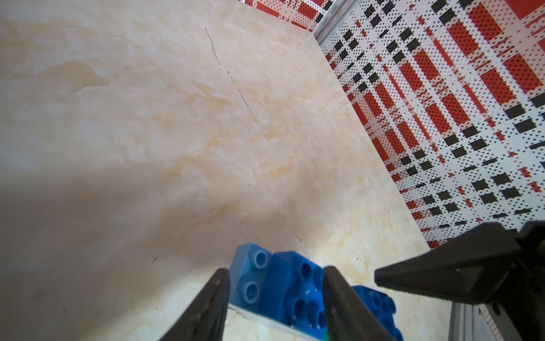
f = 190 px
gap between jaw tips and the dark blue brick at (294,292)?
About 1.6 cm
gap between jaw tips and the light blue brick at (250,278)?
About 2.0 cm
